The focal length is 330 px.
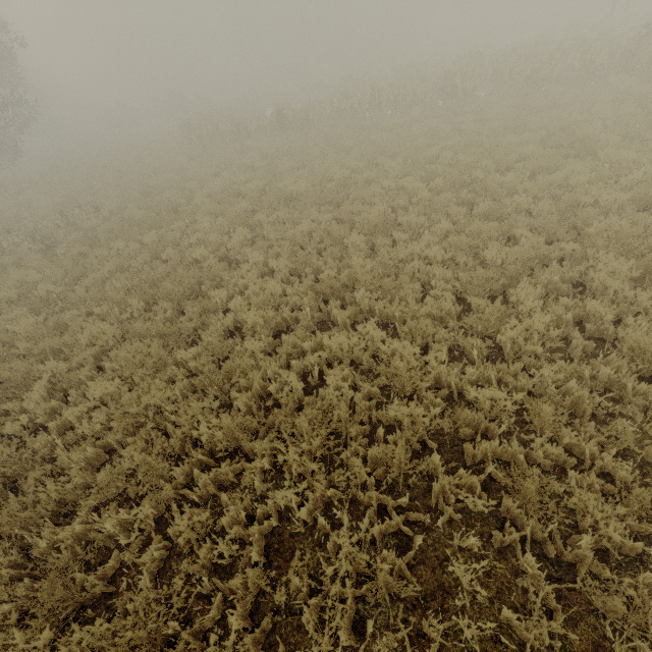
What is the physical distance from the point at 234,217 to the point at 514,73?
1898 cm

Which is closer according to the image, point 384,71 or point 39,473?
point 39,473

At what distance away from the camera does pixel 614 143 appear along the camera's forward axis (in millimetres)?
9336

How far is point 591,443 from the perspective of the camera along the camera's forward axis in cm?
347

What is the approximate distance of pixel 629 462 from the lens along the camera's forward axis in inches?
134

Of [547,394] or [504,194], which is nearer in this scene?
[547,394]

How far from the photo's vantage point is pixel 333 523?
3.64 metres

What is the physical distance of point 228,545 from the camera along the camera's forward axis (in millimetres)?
3488

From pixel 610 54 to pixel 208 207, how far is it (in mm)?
21048

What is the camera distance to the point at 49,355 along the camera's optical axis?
6656 millimetres

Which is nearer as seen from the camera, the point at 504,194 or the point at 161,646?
the point at 161,646

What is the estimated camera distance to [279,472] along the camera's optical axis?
13.8 feet

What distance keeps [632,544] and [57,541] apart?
5920 mm

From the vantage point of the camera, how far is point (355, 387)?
16.5 ft

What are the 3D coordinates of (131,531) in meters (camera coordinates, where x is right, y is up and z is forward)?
(-2.32, -2.45, 3.89)

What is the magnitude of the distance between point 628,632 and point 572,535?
70cm

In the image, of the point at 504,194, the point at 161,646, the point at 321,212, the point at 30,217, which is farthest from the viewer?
the point at 30,217

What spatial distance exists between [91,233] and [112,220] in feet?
3.26

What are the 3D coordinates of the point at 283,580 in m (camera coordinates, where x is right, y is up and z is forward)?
(-0.40, -2.39, 3.06)

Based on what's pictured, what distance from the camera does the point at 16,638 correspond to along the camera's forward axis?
296 cm

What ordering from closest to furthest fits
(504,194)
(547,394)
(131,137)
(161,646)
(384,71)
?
(161,646) → (547,394) → (504,194) → (131,137) → (384,71)

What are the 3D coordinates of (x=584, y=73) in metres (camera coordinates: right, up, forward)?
(12.72, 12.42, 16.06)

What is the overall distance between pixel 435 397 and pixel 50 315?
339 inches
